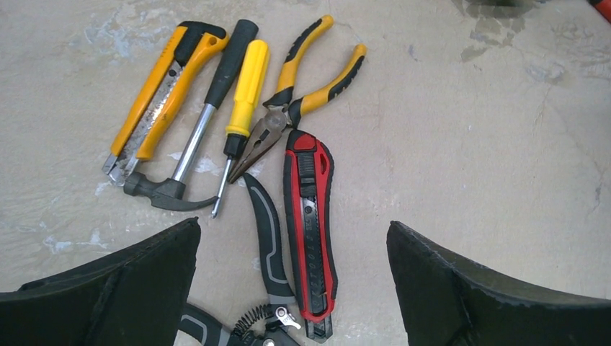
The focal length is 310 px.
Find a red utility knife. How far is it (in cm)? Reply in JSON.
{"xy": [310, 231], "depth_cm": 23.4}
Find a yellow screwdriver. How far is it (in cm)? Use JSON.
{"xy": [246, 90], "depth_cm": 24.1}
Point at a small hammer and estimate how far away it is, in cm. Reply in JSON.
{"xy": [191, 144], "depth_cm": 23.4}
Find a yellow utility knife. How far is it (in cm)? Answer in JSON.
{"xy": [155, 90], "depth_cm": 23.2}
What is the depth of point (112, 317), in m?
0.080
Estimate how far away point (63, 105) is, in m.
0.231
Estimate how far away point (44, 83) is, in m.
0.231
